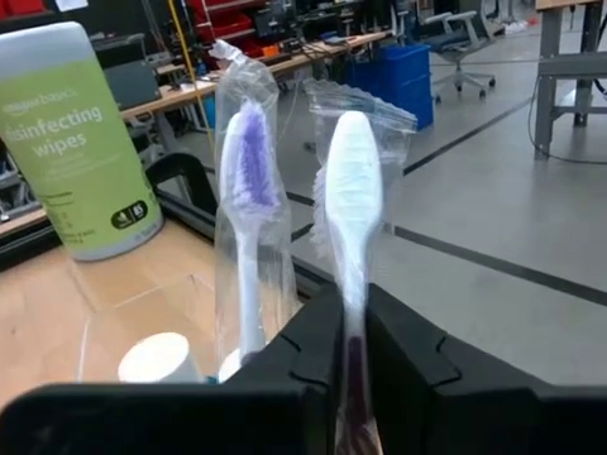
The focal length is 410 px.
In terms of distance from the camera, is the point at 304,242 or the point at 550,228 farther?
the point at 304,242

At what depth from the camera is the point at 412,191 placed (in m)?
2.317

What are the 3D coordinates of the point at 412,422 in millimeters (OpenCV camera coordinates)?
(18, 32, 66)

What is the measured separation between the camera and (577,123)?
2631 millimetres

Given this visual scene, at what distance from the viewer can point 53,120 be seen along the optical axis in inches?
13.95

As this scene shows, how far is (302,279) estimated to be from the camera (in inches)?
11.30

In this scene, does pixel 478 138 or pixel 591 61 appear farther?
pixel 478 138

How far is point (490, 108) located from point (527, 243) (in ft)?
6.617

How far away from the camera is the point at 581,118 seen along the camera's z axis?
8.755 feet

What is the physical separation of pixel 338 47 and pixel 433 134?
100.1 cm

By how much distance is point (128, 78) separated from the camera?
190.5 cm

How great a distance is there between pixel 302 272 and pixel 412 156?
2.641 meters

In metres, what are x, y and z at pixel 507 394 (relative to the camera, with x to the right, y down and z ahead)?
(0.020, 0.016, 0.040)

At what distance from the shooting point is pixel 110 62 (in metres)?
1.896

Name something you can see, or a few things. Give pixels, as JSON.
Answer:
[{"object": "wrapped white toothbrush", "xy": [352, 201]}]

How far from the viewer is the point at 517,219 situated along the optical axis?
185.0cm

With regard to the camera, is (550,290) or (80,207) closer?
(80,207)

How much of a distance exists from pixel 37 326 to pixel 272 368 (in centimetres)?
35.6
